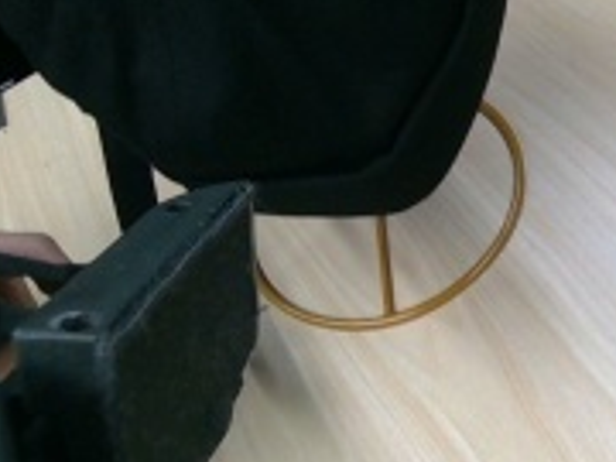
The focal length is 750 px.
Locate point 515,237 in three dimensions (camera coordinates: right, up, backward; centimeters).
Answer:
(10.2, -0.4, -35.8)

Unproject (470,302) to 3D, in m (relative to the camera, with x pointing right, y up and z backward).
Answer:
(0.077, -0.034, -0.350)

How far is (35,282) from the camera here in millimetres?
307

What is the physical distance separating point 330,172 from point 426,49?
0.047 m

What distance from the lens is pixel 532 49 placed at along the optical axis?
16.51 inches

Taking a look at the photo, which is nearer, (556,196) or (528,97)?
(556,196)

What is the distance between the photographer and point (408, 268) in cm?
37.4

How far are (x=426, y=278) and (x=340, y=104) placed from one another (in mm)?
171

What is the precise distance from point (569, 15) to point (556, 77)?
0.051m

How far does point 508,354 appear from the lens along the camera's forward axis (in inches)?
12.97

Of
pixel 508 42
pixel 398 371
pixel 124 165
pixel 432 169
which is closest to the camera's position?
pixel 432 169

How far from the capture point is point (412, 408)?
1.103 ft

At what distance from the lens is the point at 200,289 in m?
0.082

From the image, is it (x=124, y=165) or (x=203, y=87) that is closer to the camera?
(x=203, y=87)

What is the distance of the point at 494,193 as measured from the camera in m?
0.376

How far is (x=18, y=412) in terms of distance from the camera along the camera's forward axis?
71 mm

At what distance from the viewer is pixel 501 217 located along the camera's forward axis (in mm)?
367

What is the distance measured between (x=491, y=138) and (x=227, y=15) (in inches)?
8.81

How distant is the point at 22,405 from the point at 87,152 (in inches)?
18.53

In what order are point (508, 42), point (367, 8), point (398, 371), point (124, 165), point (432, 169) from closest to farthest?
point (367, 8) < point (432, 169) < point (124, 165) < point (398, 371) < point (508, 42)

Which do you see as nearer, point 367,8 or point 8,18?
point 367,8

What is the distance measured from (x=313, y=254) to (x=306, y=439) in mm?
97

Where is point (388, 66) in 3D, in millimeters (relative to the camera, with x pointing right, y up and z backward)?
(23, 48, -213)
